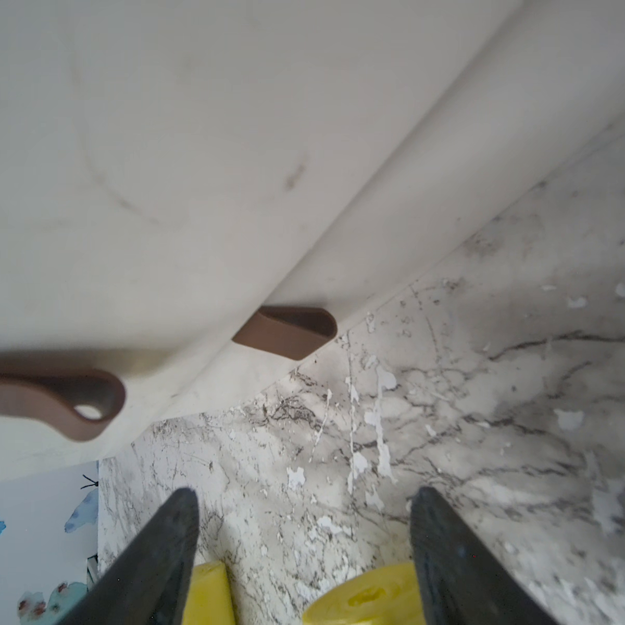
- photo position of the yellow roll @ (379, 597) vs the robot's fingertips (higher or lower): Lower
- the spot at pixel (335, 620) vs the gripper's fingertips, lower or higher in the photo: Lower
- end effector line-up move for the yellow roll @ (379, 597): Right by 1 in / down by 2 in
